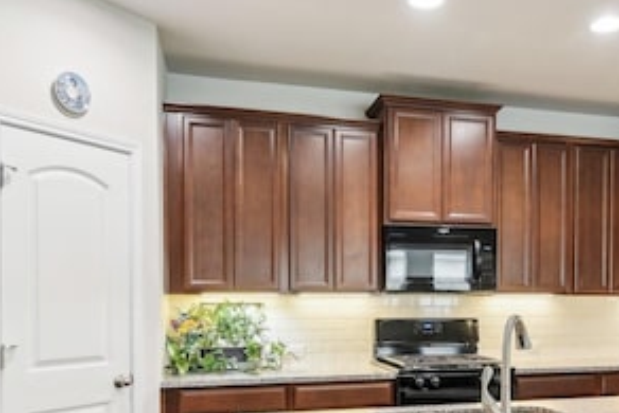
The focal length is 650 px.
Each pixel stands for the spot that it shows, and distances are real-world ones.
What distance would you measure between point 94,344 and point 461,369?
75.9 inches

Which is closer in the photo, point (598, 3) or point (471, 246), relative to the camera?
point (598, 3)

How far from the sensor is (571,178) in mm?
4316

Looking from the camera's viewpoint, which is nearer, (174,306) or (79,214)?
(79,214)

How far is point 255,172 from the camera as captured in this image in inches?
156

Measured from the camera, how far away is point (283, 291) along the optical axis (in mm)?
3909

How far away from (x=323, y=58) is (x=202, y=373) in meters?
1.90

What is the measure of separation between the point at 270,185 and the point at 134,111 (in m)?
0.91

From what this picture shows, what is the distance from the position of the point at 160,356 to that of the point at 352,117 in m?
1.98

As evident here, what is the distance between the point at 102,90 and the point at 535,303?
3.03m

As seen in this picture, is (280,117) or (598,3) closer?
(598,3)

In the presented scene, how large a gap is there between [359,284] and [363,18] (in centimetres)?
154

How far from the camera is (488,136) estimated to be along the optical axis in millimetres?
4118

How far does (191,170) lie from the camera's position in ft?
12.8

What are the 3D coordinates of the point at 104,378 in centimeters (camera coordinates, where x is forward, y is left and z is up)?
(308, 93, -80)

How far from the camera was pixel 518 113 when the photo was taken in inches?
181

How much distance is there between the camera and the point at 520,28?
3327mm

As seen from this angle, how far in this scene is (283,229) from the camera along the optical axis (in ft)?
13.0

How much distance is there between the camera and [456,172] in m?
4.06

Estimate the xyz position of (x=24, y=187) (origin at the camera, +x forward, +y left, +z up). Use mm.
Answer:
(2895, 1150, 58)

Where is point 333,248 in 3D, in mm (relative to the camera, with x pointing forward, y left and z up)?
(3992, -162, -268)
